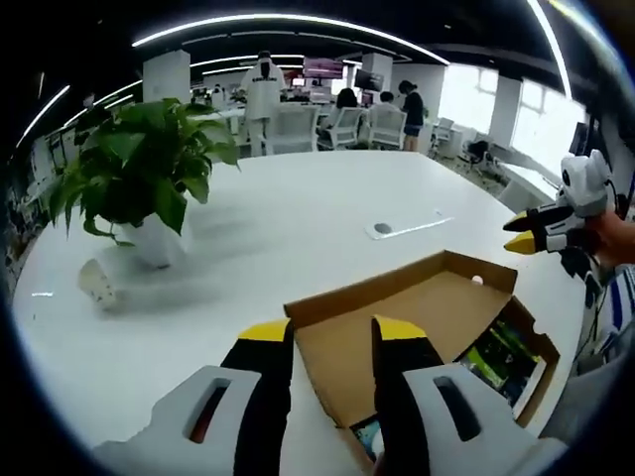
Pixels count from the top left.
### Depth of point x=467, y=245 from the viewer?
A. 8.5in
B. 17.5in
B

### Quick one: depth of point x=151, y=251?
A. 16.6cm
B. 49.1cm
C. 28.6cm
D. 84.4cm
C

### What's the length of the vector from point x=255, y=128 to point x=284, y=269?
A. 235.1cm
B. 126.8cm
A

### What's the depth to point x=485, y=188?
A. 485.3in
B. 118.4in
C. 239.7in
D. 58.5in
B

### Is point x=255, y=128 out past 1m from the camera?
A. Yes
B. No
A

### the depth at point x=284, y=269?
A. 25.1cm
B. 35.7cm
B

